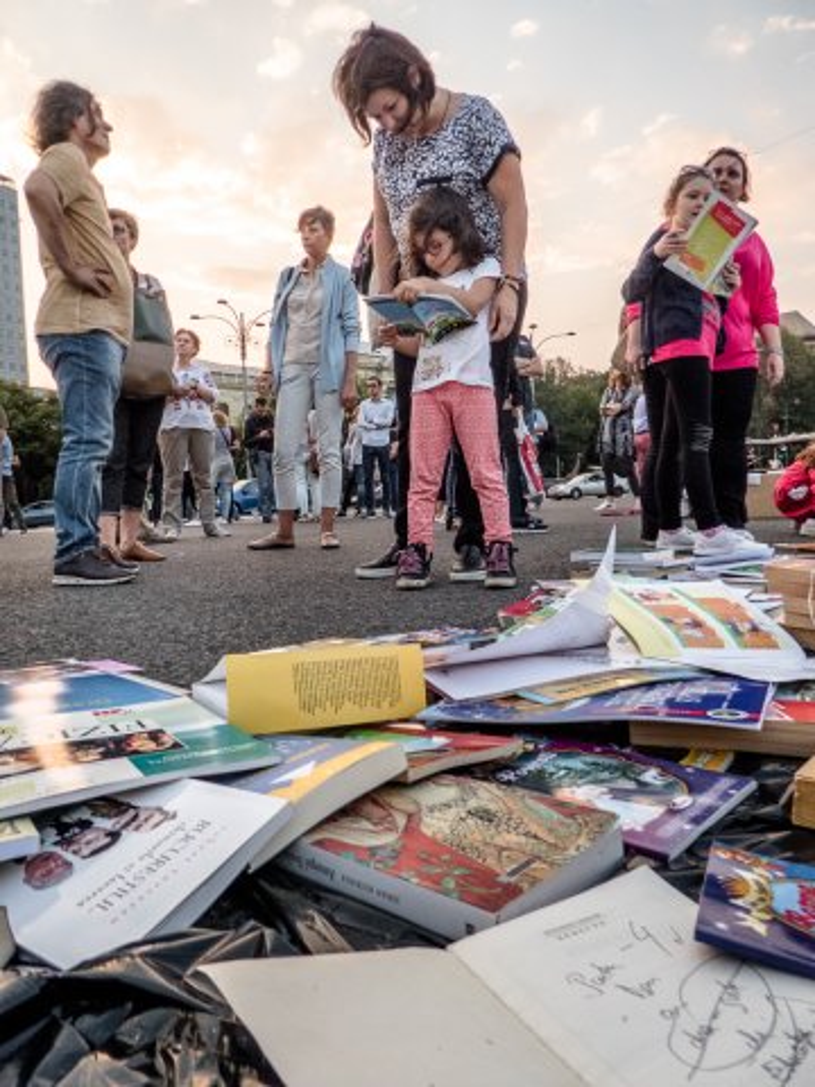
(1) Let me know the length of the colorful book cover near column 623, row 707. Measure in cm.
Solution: 26.4
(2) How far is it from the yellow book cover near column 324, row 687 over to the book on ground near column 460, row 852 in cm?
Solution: 25.9
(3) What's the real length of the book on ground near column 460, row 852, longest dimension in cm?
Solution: 19.7
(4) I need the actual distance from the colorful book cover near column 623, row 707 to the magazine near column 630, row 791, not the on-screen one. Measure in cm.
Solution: 11.7
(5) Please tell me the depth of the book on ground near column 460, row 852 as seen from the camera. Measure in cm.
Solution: 76.2
